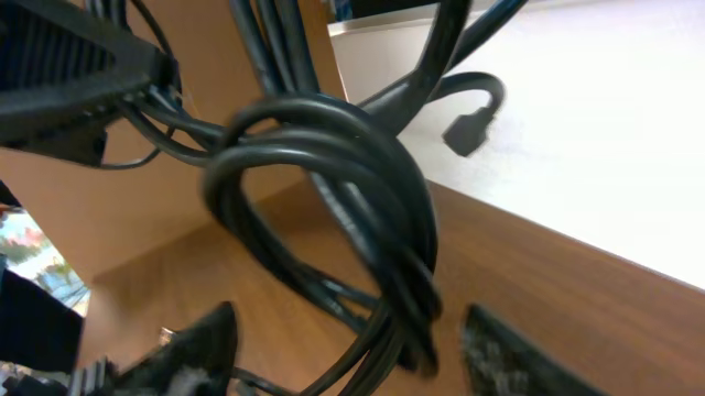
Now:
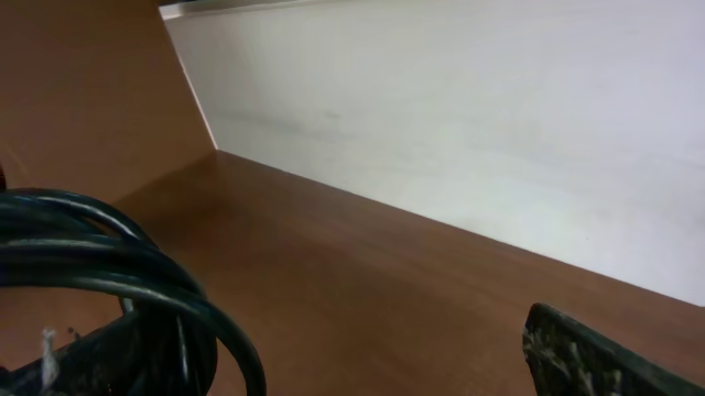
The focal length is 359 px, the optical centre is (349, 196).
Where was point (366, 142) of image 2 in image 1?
[523, 157]
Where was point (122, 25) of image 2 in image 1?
hidden
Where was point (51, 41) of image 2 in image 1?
[247, 58]
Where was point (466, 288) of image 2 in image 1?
[640, 333]
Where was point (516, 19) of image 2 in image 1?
out of view
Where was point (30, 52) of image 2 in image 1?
[232, 68]
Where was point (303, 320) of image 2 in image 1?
[444, 329]
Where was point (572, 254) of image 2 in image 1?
out of view
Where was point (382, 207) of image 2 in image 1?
[533, 227]
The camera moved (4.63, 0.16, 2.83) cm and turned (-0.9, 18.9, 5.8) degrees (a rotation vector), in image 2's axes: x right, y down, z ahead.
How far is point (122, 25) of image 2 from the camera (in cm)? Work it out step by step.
Match in image 1: hidden, so can't triangulate
Depth by eye ≈ 83.7 cm
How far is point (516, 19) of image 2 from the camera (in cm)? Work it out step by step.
Match in image 1: out of view, so can't triangulate
Depth by eye ≈ 40.5 cm
